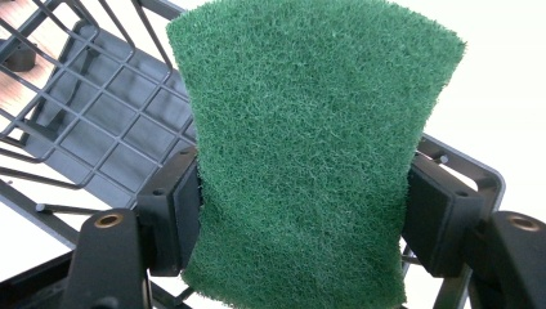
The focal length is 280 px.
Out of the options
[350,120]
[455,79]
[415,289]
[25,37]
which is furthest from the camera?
[455,79]

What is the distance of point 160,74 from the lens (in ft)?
0.582

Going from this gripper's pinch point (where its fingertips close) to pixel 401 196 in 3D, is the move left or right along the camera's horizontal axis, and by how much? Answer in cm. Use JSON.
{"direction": "right", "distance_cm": 2.8}

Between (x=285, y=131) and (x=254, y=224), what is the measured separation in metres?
0.028

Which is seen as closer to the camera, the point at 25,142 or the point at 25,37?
the point at 25,37

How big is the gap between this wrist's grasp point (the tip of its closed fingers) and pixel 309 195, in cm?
3.4

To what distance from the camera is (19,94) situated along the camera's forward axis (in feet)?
0.679

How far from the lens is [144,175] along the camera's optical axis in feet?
0.556

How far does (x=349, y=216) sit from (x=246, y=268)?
3.4 centimetres

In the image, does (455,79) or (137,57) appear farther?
(455,79)

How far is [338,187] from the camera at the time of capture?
0.077m

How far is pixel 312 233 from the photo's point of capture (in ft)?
0.260

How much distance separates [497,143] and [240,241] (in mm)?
221

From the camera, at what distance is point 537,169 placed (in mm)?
204

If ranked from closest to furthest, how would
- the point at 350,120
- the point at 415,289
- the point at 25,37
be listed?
the point at 350,120
the point at 25,37
the point at 415,289

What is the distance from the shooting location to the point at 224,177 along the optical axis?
8.1 cm

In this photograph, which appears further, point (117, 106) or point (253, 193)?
point (117, 106)

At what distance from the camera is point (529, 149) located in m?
0.208

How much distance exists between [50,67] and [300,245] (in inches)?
9.45

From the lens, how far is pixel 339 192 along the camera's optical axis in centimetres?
7.7

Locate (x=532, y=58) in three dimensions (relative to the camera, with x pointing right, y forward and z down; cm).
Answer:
(21.4, 23.0, -7.9)

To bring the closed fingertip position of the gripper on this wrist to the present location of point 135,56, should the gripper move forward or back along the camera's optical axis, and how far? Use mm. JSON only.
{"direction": "forward", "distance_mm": 65}

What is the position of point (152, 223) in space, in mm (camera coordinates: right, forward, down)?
(-29, 68, 17)

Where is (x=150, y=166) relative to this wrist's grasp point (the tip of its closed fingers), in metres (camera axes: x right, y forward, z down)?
(-0.083, 0.057, 0.001)

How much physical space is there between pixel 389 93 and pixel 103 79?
0.177 metres

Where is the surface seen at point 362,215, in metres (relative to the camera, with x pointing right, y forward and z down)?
(0.025, 0.078, 0.017)

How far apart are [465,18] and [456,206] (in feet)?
0.809
